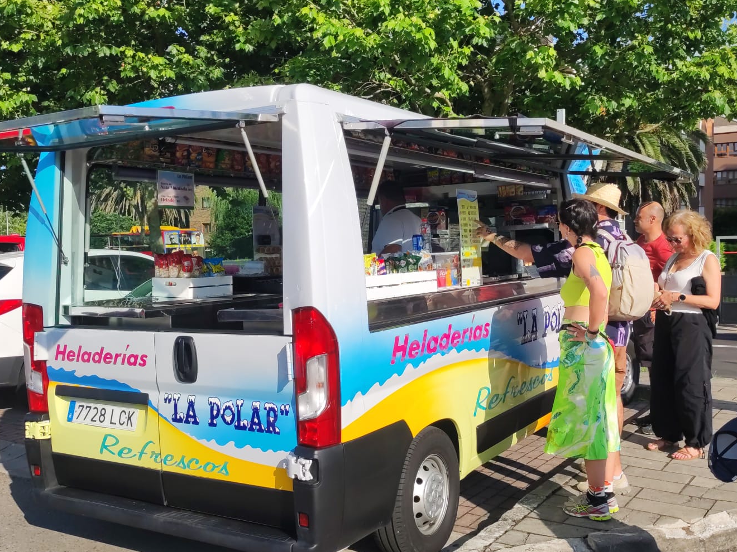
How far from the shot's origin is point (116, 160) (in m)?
4.23

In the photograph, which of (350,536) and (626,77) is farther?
(626,77)

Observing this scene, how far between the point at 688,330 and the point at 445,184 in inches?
81.3

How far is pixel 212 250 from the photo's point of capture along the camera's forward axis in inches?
188

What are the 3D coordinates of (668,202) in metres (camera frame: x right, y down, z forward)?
(9.67, -2.39, 24.18)

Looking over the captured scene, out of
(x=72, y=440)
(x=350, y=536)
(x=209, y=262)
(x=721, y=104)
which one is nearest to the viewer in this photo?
(x=350, y=536)

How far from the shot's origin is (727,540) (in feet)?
12.7

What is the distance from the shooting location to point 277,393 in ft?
10.6

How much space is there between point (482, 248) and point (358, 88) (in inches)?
199

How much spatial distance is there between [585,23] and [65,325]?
7.69m

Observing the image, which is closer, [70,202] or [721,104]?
[70,202]

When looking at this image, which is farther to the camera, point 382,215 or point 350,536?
point 382,215

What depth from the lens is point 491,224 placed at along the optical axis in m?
6.16

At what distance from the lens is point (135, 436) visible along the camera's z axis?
365 cm

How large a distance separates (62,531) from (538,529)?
9.06 feet

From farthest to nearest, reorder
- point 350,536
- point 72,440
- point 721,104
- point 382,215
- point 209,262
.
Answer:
point 721,104, point 382,215, point 209,262, point 72,440, point 350,536

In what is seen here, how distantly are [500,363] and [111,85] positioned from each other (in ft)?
25.7

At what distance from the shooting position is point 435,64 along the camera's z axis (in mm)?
8917

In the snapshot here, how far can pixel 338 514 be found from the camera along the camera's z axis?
3.13m

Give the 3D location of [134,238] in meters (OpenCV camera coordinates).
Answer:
(-1.39, -0.22, 4.45)

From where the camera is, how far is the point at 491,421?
172 inches

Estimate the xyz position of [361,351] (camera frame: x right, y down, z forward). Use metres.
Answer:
(-0.03, 0.33, 3.27)

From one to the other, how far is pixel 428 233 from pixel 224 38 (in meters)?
6.32
